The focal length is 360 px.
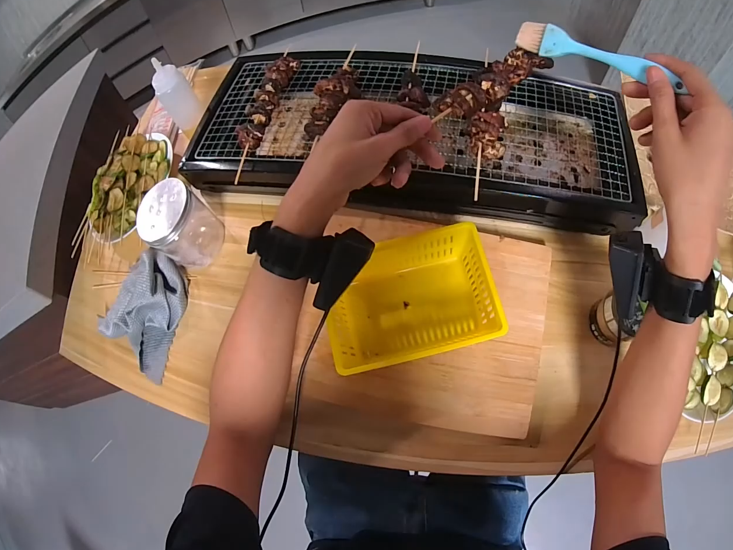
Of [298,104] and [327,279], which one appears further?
[298,104]

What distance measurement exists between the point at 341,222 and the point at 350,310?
0.106 meters

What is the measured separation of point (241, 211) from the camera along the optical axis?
0.469m

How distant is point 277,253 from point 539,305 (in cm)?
27.0

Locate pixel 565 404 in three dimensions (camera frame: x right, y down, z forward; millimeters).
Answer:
(208, 144, 326)

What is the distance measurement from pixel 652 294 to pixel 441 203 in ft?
0.880

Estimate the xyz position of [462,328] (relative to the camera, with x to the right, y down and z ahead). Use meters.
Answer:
(0.098, 0.055, 0.357)

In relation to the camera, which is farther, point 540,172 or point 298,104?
point 298,104

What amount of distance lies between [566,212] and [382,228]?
0.758ft

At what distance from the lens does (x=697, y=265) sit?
159 mm

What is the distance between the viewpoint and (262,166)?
41.6 centimetres

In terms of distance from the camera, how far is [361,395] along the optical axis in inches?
14.02

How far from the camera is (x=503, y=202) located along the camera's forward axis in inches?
16.00

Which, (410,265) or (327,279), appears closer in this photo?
(327,279)

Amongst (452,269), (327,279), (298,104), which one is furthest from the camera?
(298,104)

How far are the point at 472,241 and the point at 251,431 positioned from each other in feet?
0.920

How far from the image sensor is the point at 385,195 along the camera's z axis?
16.95 inches

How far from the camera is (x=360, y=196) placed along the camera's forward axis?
0.432 metres

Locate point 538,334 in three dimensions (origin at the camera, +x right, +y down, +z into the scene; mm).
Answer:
(179, 65, 345)

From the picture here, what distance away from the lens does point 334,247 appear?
0.285 meters

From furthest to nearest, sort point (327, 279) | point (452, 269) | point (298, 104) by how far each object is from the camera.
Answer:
point (298, 104), point (452, 269), point (327, 279)

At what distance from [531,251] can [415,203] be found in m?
0.149

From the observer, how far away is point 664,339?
0.639 ft
